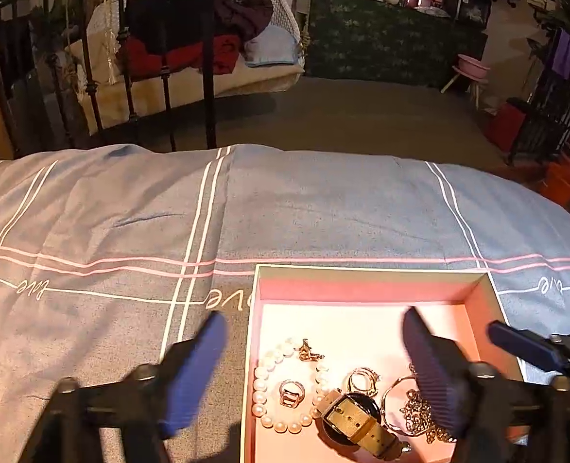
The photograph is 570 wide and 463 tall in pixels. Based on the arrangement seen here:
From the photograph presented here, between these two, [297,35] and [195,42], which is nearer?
[195,42]

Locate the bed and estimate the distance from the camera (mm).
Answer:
(120,223), 313 mm

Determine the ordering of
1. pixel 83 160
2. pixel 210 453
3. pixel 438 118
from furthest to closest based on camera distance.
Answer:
pixel 438 118 → pixel 83 160 → pixel 210 453

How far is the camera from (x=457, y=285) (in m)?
0.229

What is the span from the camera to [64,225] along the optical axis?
0.304 meters

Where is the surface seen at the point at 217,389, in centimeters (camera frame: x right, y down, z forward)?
(-5.3, 11.7, 19.7)

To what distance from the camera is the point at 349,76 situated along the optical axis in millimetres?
2192

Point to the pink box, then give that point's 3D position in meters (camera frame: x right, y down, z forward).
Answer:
(363,291), at (0.064, 0.049, 0.235)

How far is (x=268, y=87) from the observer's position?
128.1 cm

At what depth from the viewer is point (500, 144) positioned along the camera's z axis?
62.58 inches

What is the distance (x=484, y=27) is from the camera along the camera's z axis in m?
2.035

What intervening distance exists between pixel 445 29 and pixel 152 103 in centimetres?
256.0

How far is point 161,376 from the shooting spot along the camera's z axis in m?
0.077

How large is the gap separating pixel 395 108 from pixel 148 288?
2.077 m

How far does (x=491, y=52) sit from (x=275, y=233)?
3.335 m

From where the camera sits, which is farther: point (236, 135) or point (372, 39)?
point (372, 39)

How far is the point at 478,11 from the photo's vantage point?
191.7cm

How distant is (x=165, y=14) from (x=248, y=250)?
1.464 metres

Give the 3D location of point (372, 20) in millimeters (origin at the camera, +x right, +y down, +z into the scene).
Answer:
(650, -1695, 1869)
